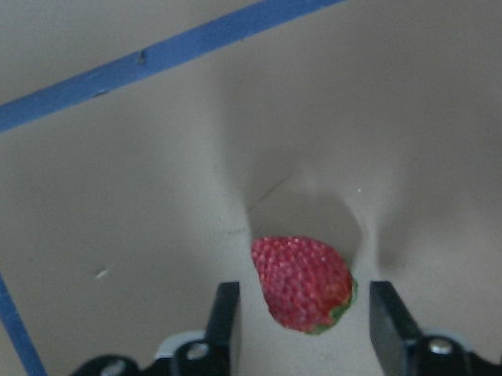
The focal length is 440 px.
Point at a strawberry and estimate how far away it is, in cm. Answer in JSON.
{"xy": [309, 285], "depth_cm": 14.9}
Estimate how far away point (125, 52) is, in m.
0.17
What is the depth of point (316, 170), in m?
0.16
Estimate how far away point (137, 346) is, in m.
0.19
